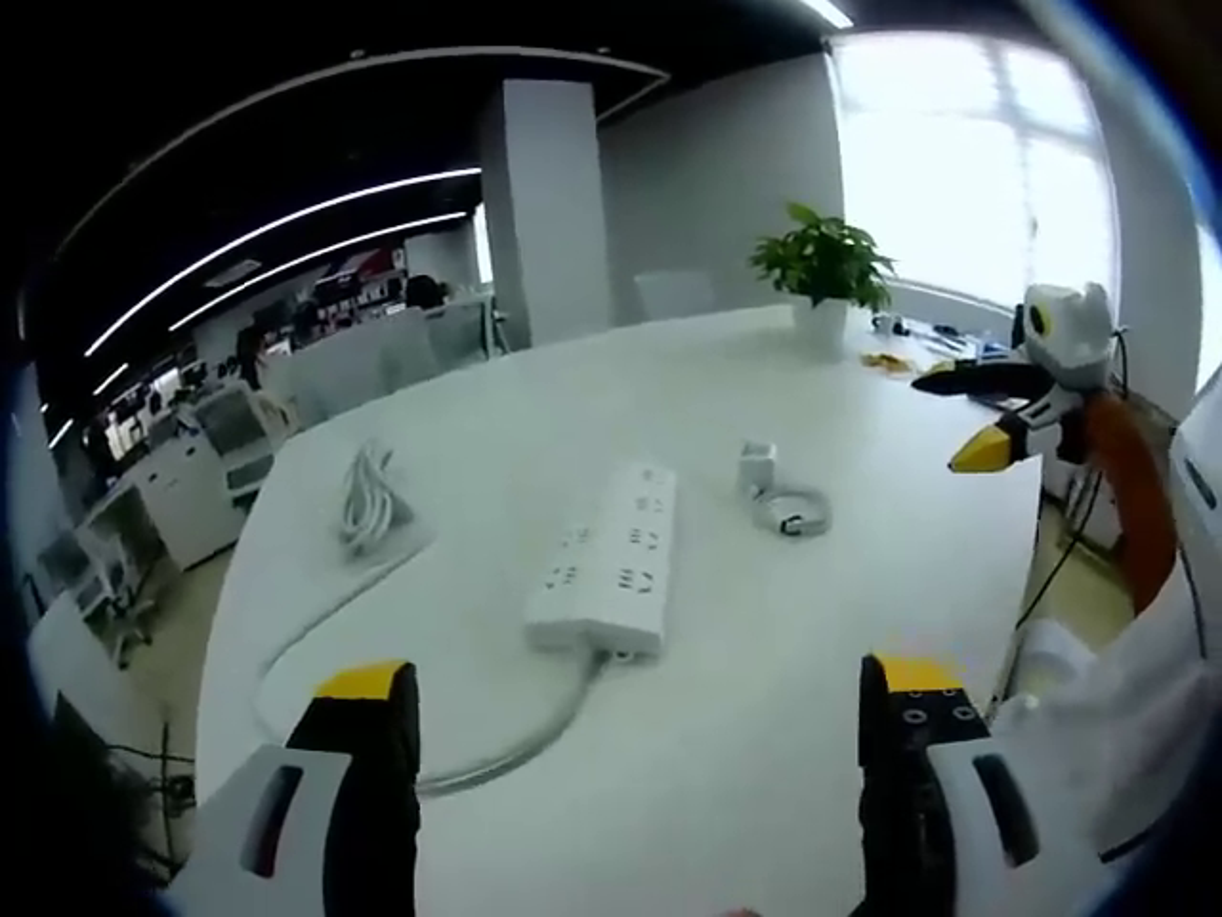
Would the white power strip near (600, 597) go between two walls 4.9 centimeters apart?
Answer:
no
